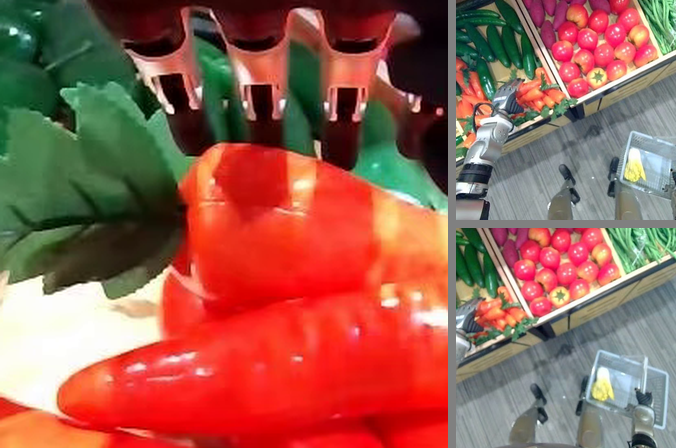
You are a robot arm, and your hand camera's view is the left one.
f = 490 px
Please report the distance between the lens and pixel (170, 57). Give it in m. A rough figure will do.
0.13 m
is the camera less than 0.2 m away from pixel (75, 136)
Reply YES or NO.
YES
